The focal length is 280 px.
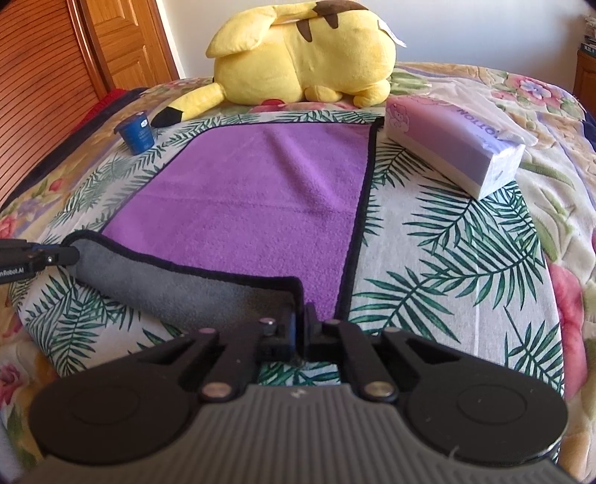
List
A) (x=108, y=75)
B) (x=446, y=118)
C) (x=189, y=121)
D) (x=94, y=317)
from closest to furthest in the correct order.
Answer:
(x=94, y=317) < (x=446, y=118) < (x=189, y=121) < (x=108, y=75)

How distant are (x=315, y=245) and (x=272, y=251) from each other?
0.03 m

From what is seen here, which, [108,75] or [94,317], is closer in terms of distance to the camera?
[94,317]

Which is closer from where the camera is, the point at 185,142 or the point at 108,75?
the point at 185,142

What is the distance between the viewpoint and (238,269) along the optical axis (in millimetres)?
203

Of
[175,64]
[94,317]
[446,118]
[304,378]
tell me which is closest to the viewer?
[304,378]

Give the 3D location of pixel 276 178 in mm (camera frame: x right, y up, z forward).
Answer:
(-24, 67, 272)

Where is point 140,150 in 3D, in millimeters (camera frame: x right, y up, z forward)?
(-280, 164, 405)

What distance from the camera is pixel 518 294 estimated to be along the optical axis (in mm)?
155

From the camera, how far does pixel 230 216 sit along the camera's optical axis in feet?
0.81

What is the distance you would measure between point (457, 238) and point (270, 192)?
17.2 cm

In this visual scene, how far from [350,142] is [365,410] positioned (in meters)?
0.30

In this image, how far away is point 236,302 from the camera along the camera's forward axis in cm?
16.7

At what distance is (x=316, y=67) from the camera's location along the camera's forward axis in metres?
0.42

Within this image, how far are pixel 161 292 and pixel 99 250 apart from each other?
93 mm

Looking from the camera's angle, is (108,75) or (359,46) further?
(108,75)

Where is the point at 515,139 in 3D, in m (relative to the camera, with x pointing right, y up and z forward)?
(0.207, 0.101, 0.190)

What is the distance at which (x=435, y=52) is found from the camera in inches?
39.20

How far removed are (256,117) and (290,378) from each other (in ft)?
1.28

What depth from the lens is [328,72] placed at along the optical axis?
0.42 m

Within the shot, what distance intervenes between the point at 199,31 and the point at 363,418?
1897 mm

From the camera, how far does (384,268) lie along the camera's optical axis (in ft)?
0.62

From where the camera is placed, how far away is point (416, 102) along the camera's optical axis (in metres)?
0.25
